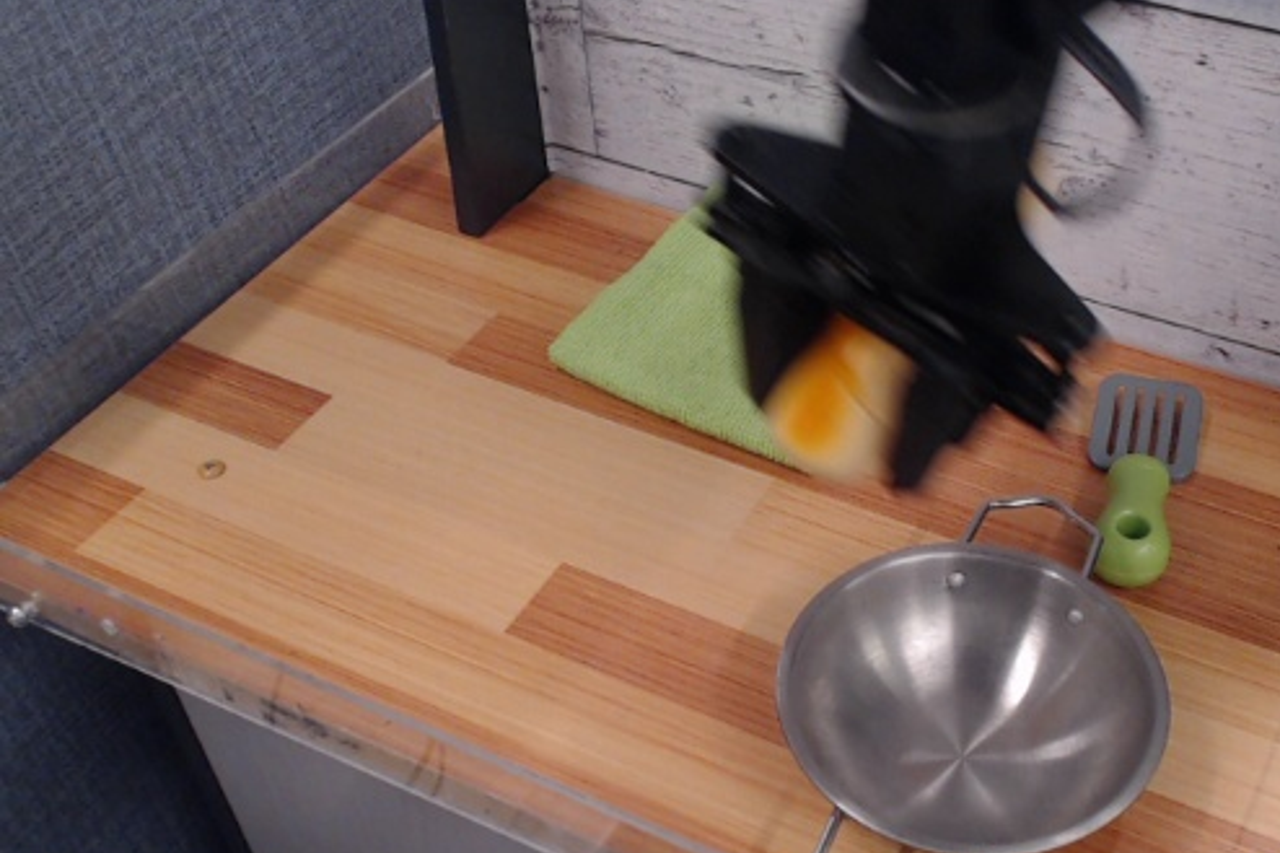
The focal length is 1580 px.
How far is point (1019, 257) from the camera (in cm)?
35.5
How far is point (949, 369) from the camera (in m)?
0.353
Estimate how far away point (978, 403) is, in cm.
36.4
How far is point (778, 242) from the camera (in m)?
0.369
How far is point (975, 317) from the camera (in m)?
0.345
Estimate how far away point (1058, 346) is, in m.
0.340
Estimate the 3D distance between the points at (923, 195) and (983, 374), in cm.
4.6
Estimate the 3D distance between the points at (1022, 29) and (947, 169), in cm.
3.5
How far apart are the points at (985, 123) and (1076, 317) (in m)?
0.054
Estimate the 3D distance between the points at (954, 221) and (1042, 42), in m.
0.050
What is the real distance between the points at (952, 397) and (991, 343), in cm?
1.5
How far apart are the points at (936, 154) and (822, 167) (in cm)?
5.2
